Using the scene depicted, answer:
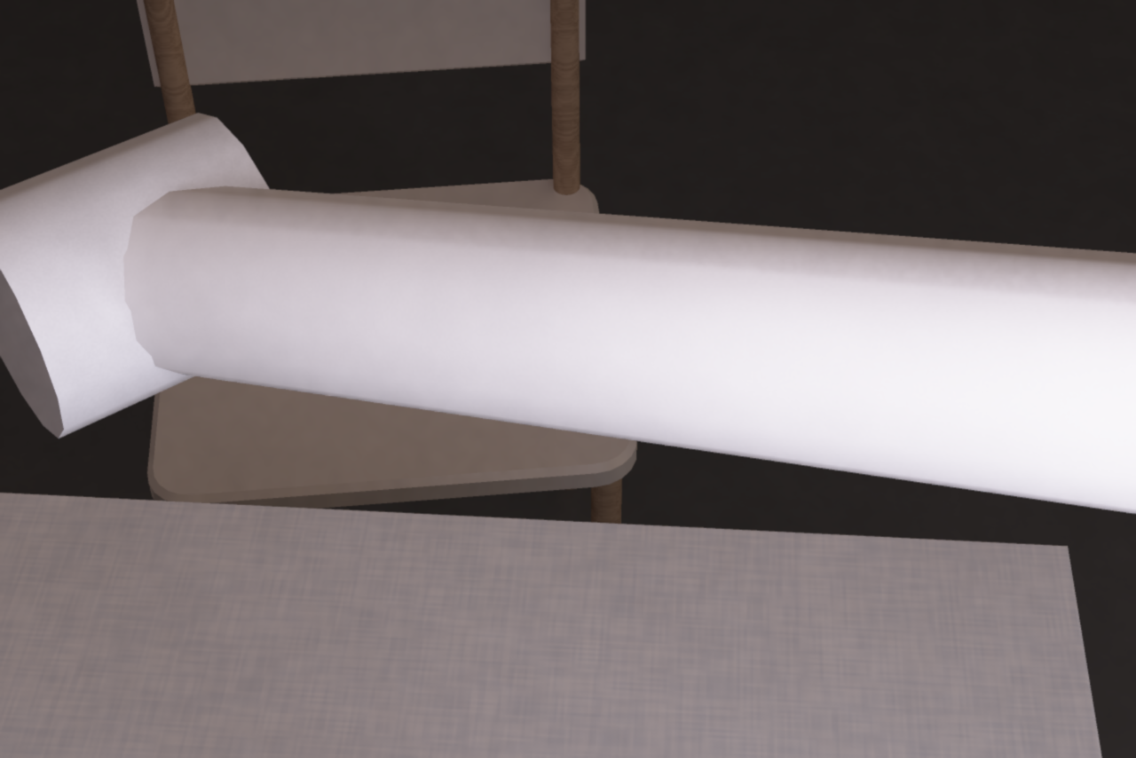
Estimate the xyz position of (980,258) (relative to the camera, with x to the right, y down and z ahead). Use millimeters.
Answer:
(88, -26, 383)

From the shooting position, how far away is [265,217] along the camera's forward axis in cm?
47.7

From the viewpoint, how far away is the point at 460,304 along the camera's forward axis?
43.5 centimetres

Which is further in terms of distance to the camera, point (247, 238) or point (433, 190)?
point (433, 190)

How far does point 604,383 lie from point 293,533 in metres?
0.718

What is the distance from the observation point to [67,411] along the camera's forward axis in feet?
1.636

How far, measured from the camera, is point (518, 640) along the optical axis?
1048 millimetres

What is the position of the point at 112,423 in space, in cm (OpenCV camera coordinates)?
(-57.9, 5.7, 227.2)

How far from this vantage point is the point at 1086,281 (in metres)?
0.368

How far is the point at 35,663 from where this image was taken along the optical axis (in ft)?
3.410

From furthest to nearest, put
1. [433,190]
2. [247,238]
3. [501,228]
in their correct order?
[433,190] > [247,238] > [501,228]

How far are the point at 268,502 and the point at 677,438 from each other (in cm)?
119.6

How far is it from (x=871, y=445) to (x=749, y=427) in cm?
2.9

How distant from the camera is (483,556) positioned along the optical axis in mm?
1093

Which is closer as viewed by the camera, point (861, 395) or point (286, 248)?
point (861, 395)

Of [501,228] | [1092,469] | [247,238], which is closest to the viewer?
[1092,469]

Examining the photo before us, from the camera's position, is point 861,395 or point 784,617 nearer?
point 861,395

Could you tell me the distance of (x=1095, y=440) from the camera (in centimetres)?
36.0

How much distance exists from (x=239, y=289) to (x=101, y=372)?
2.11 inches

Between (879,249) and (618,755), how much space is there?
64.3 centimetres

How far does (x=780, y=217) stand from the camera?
2.552m

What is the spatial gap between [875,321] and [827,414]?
0.024 metres

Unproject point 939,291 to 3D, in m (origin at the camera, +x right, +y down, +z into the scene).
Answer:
(0.079, -0.019, 0.379)
